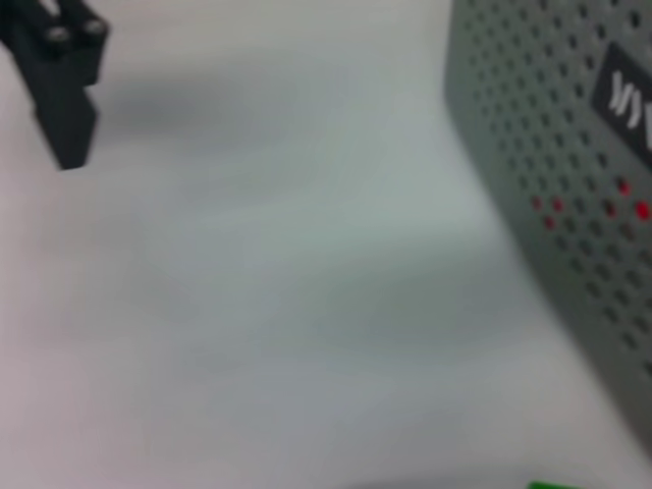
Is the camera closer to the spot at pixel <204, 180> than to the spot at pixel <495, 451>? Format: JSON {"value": false}
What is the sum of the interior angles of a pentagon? The interior angles of a pentagon add up to 540 degrees.
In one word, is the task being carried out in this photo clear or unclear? Unclear
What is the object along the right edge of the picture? A grey panel with many small holes
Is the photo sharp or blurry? The photo is blurry, with soft edges throughout.
